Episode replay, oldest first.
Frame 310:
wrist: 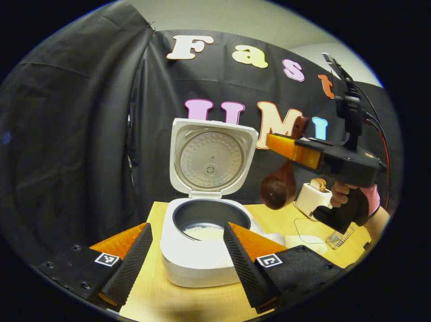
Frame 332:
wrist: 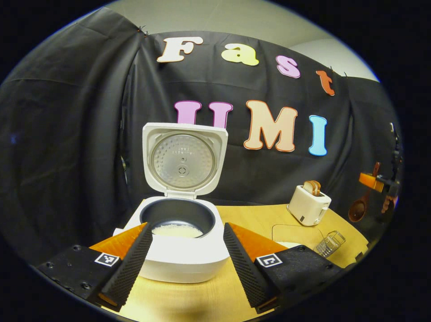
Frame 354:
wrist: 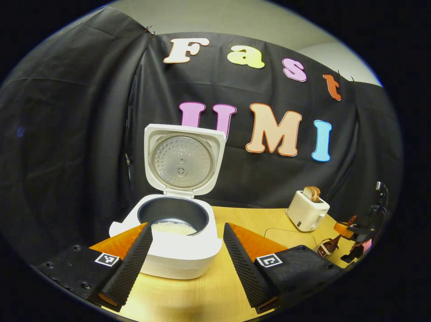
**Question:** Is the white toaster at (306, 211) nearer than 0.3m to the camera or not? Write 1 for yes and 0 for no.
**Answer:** 0

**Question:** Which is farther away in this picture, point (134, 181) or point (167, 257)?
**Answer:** It would be point (134, 181).

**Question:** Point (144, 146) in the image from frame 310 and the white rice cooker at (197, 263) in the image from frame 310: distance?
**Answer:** Somewhere around 0.601m.

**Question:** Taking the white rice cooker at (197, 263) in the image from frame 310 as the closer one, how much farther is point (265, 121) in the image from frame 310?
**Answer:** Roughly 0.567m farther from the camera.

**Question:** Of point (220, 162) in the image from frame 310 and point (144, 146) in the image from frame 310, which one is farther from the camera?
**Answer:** Looks like point (144, 146) in the image from frame 310.

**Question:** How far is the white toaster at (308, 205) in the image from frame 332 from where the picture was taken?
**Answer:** Maybe 0.511m.

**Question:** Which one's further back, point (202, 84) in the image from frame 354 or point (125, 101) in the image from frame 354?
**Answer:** Point (202, 84) in the image from frame 354 is further.

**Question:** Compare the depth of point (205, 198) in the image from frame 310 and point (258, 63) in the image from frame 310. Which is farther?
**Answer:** Point (258, 63) in the image from frame 310 is further.

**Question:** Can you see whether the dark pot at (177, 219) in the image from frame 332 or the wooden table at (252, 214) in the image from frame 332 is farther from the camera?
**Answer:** The wooden table is the more distant one.

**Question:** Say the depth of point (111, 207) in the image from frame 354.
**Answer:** 0.591m from the camera.

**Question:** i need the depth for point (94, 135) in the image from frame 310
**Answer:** It's roughly 0.395m from the lens.

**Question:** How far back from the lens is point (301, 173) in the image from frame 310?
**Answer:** Roughly 0.817m from the viewpoint.

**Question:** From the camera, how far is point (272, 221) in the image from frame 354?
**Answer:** Close to 0.626m.

